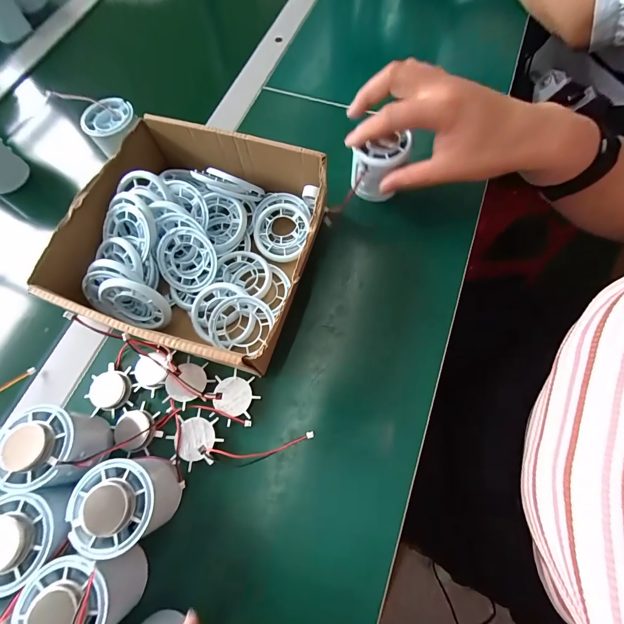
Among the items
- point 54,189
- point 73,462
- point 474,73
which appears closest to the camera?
point 73,462

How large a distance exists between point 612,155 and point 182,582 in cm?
48.8

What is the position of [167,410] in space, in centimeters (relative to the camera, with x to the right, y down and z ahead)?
(-12.3, 8.4, 27.1)

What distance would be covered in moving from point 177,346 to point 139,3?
0.89 metres

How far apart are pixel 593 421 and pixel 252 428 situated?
23.2 centimetres

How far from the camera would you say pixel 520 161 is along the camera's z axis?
0.841 feet

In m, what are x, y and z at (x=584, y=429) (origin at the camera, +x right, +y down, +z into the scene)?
(0.167, 0.072, 0.195)

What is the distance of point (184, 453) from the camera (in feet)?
0.83

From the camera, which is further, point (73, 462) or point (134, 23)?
point (134, 23)

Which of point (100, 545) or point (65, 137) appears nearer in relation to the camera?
point (100, 545)

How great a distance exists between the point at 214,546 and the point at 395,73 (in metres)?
0.42

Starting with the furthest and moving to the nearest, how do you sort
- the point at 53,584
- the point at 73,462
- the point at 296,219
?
the point at 296,219 > the point at 73,462 > the point at 53,584

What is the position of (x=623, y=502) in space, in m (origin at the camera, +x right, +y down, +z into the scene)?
(0.157, 0.096, 0.160)

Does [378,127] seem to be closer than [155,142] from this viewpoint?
Yes

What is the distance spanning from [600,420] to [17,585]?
1.198 ft

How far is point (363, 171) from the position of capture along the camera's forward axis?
312mm

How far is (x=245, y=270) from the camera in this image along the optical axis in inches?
12.01

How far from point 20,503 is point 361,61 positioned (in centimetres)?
78.9

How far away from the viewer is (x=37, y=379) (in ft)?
0.95

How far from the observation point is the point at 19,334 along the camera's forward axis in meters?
0.30

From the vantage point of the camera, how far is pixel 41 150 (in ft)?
2.92

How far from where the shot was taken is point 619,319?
209mm

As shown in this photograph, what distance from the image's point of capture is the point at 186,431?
260mm
